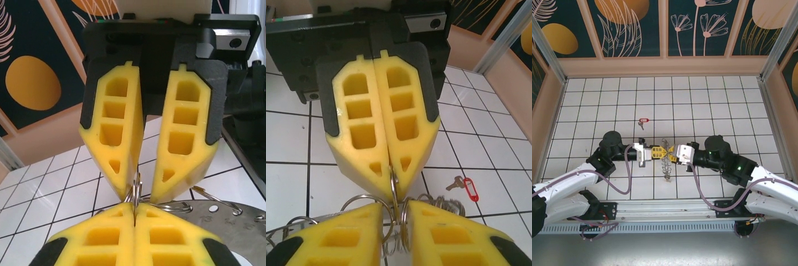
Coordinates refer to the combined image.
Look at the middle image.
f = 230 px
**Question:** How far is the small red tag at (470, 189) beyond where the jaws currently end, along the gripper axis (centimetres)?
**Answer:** 27.5 cm.

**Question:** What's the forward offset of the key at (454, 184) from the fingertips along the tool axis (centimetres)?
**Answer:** 27.4 cm.

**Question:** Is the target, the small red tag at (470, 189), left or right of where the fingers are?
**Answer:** Right.

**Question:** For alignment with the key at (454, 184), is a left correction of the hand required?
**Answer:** Nope.

